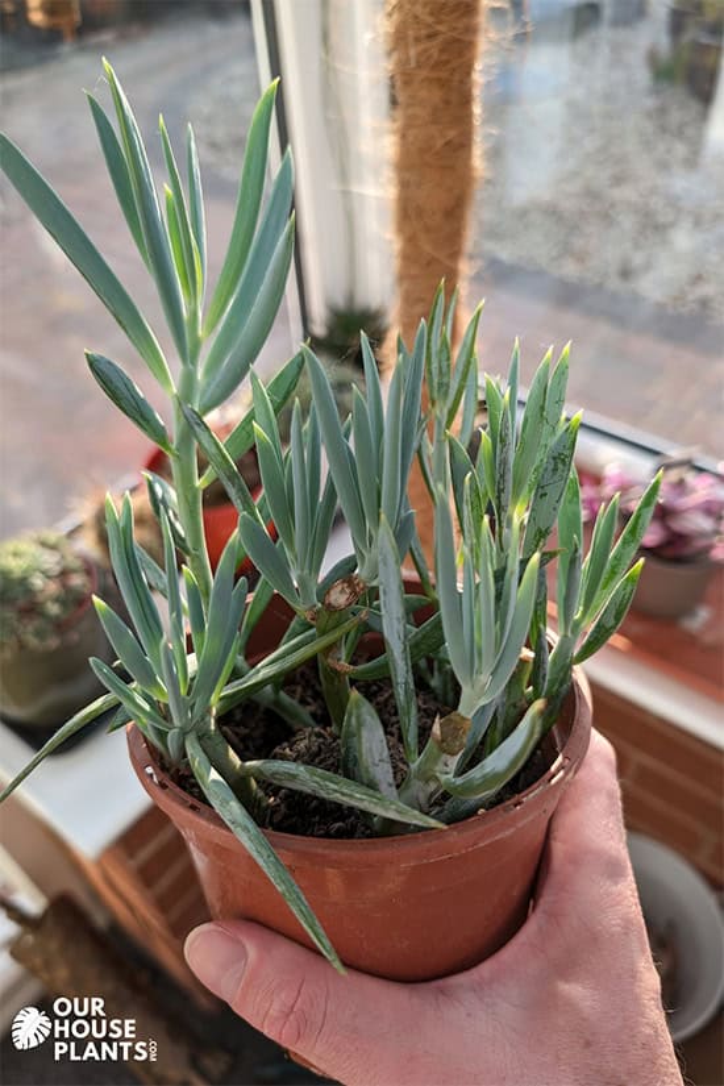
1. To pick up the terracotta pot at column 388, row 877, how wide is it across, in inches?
Somewhere near 4.5 inches.
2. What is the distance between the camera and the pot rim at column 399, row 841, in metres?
Around 0.362 metres.
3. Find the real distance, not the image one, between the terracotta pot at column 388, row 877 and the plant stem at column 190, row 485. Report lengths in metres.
roughly 0.127 metres
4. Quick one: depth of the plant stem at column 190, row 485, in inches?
Its depth is about 14.7 inches.
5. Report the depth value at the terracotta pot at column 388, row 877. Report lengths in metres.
About 0.371 metres from the camera.
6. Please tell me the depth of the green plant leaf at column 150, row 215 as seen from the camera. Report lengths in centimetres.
Looks like 32.8 centimetres.
